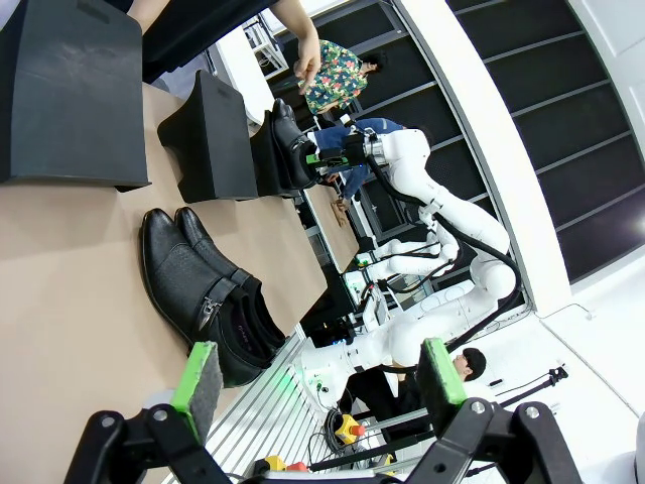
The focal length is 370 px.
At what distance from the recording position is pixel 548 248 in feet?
13.921

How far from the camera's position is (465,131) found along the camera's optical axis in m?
4.532

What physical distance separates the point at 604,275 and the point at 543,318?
1.172 metres

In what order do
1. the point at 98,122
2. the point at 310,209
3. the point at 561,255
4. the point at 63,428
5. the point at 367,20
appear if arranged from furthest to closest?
1. the point at 367,20
2. the point at 561,255
3. the point at 310,209
4. the point at 98,122
5. the point at 63,428

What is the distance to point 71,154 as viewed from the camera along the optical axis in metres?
0.300

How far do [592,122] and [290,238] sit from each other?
200.27 inches

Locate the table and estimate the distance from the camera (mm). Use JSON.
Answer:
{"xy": [76, 292], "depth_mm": 323}

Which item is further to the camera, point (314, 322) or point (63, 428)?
point (314, 322)

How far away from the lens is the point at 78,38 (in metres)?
0.293

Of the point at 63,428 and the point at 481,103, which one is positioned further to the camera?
the point at 481,103

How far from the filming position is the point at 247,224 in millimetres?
841

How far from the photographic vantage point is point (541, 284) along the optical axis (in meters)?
4.308

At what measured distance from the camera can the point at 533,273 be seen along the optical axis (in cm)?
432.5

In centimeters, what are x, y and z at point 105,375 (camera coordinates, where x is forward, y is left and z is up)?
(31.7, 22.5, -13.3)

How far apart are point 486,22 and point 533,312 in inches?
161.31

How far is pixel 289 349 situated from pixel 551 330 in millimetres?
4036

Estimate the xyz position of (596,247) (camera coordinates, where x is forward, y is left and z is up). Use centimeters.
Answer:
(417.2, -389.6, 0.2)

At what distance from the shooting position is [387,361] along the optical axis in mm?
1069
